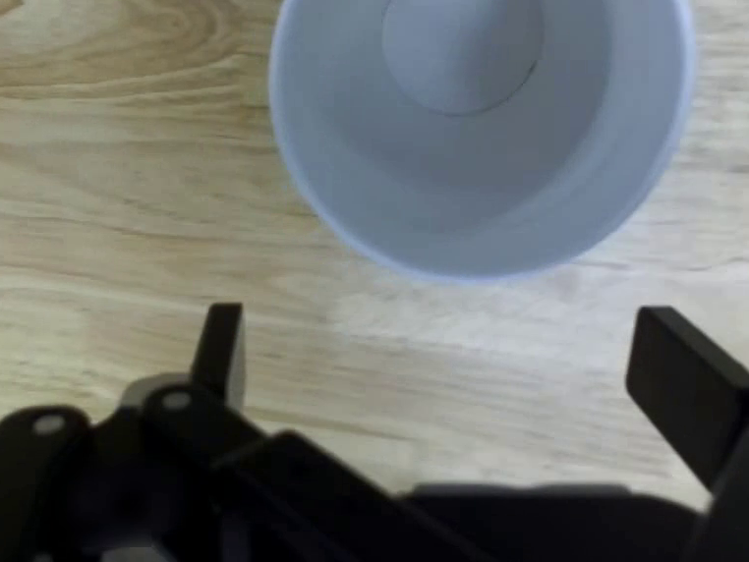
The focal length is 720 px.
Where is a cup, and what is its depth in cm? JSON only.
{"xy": [484, 62], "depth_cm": 27.7}
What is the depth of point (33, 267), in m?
0.35
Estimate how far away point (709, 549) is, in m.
0.08
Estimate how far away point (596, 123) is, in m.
0.19
